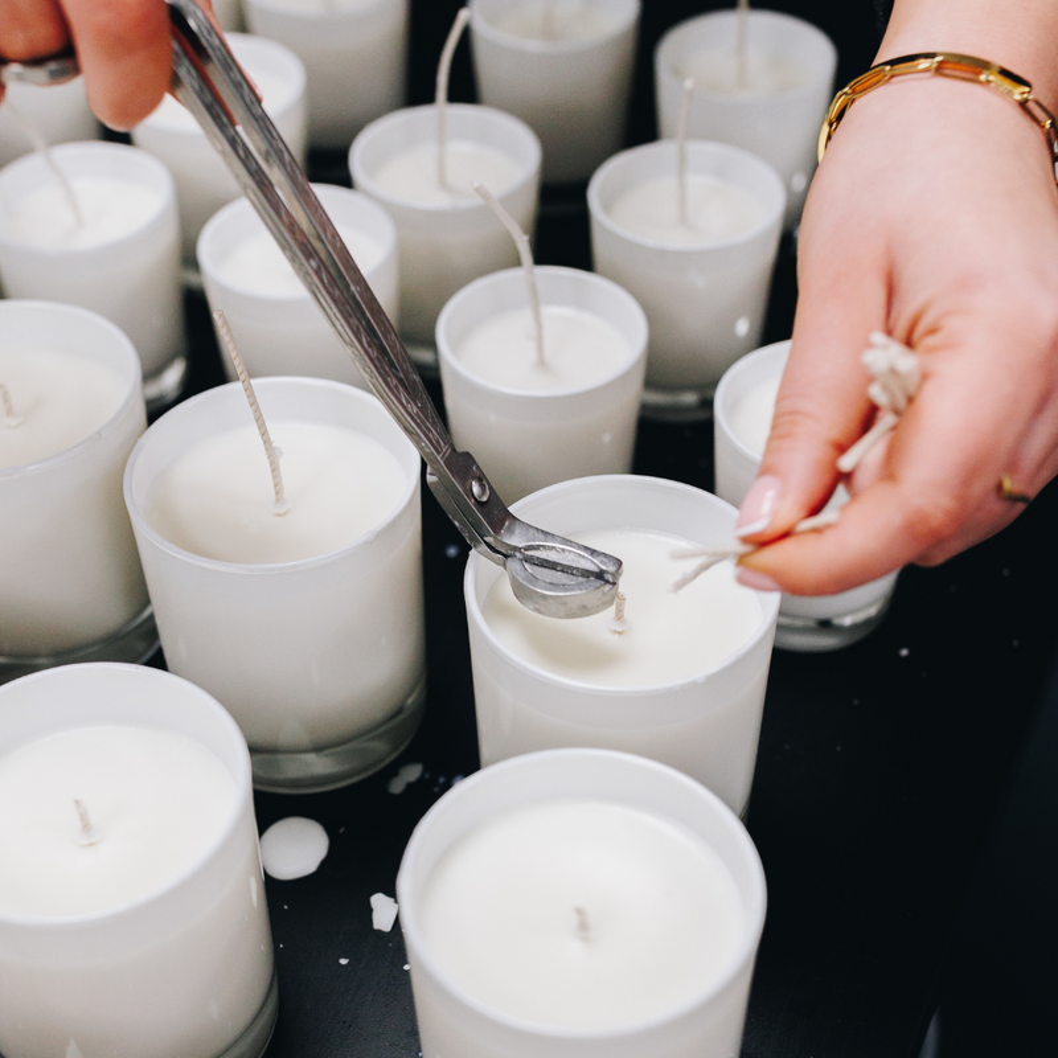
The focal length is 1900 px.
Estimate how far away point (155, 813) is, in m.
0.47
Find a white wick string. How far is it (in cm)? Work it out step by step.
Location: (258, 417)
Edge pixels: (218, 308), (287, 509)
Apparent size = √((287 − 218)² + (509 − 308)²) = 213 px
Actual size ≈ 5.8 cm
Depth = focal length × actual size ÷ apparent size = 1900 × 5.8 ÷ 213 = 51.7 cm
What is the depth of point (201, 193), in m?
0.71
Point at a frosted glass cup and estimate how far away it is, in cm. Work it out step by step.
Location: (735, 484)
Edge pixels: (728, 370), (844, 646)
Apparent size = √((844 − 728)² + (646 − 370)²) = 299 px
Actual size ≈ 9.0 cm
Depth = focal length × actual size ÷ apparent size = 1900 × 9.0 ÷ 299 = 57.2 cm
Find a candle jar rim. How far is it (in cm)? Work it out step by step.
Location: (574, 761)
Edge pixels: (402, 861), (765, 906)
Apparent size = √((765 − 402)² + (906 − 861)²) = 366 px
Actual size ≈ 8.2 cm
Depth = focal length × actual size ÷ apparent size = 1900 × 8.2 ÷ 366 = 42.6 cm
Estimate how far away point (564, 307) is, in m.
0.64
